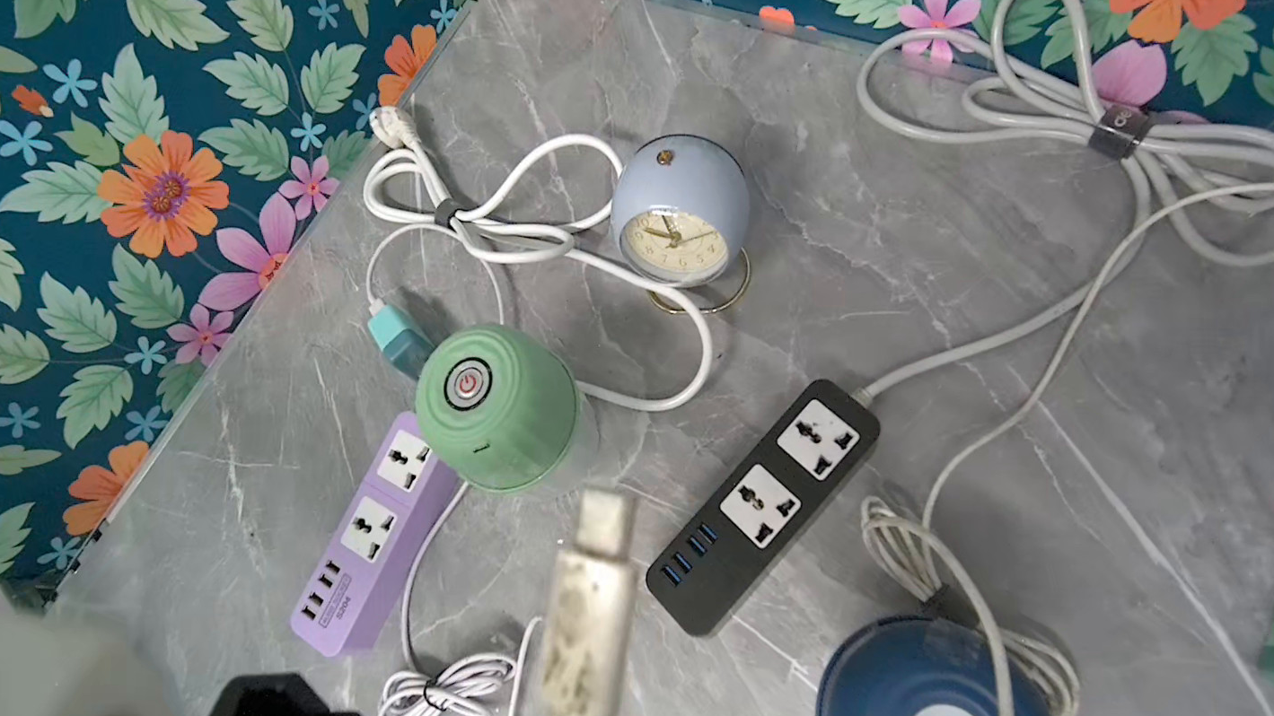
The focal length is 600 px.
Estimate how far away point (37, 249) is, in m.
0.474
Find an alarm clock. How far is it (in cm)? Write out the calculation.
Pixel: (679, 204)
Edges: (614, 193), (747, 226)
Apparent span = sqrt((747 - 614)^2 + (226 - 193)^2) = 137 px
Actual span ≈ 8.3 cm
Depth = focal length * actual span / apparent span = 600 * 8.3 / 137 = 36.4 cm
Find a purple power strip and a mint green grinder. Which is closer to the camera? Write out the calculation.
Purple power strip: pixel (409, 484), depth ≈ 42.0 cm
Mint green grinder: pixel (505, 421), depth ≈ 32.0 cm
Comparison: 32.0 < 42.0
Answer: mint green grinder
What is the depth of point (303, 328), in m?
0.537
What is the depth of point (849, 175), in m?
0.432
